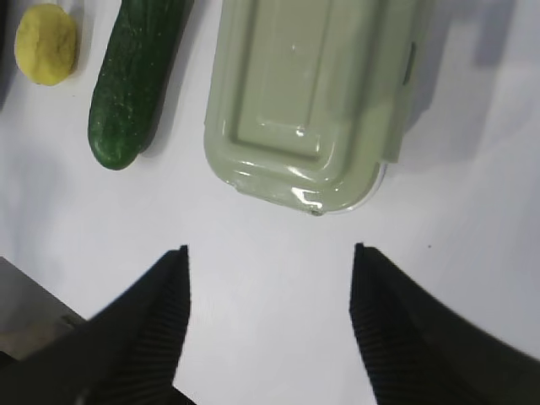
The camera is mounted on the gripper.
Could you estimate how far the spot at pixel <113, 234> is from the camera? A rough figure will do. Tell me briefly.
The spot at pixel <113, 234> appears at a camera distance of 14 inches.

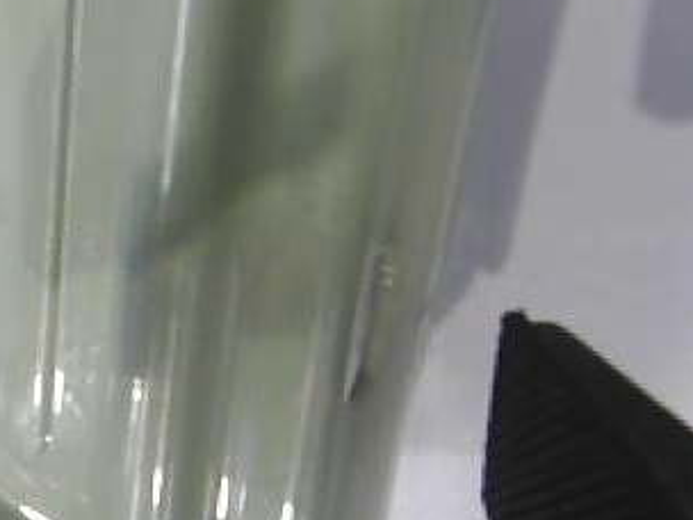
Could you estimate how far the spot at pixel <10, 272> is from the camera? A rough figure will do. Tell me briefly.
The spot at pixel <10, 272> appears at a camera distance of 5 inches.

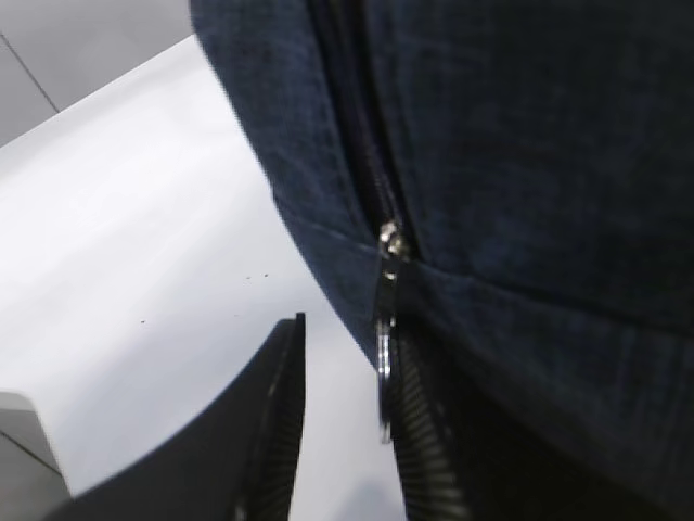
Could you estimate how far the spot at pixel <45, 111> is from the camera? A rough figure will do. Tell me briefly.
The spot at pixel <45, 111> appears at a camera distance of 29 inches.

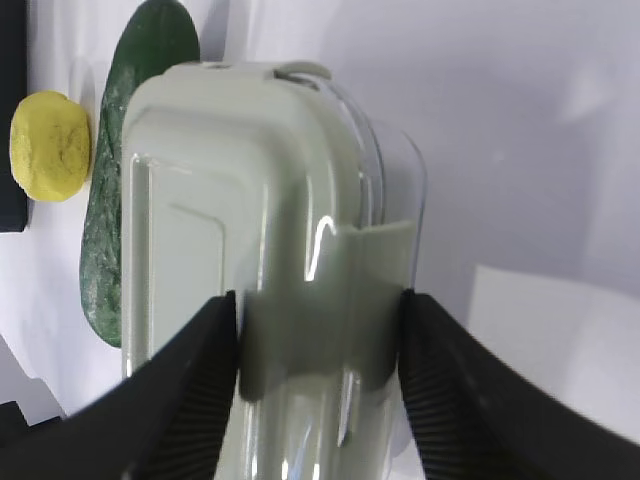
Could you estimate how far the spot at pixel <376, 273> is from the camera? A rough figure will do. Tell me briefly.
The spot at pixel <376, 273> appears at a camera distance of 4 inches.

